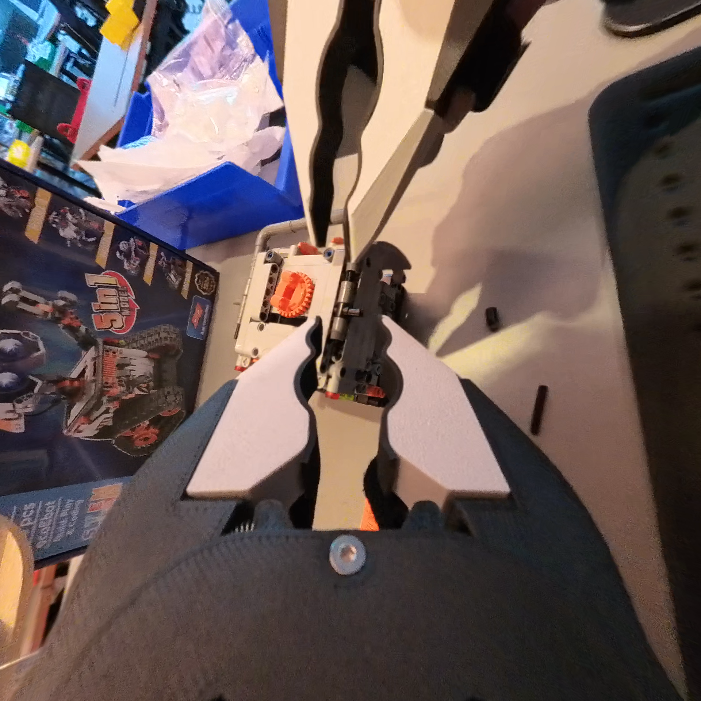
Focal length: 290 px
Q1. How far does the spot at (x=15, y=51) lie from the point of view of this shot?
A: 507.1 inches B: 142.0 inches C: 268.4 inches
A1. B

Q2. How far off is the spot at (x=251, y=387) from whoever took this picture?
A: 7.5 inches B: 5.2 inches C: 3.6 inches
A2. C

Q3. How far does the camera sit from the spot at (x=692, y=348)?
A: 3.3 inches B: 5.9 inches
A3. B

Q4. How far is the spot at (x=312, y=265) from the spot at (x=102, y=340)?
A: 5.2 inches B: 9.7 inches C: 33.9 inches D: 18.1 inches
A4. B

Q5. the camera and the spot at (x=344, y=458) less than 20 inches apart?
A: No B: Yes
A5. B

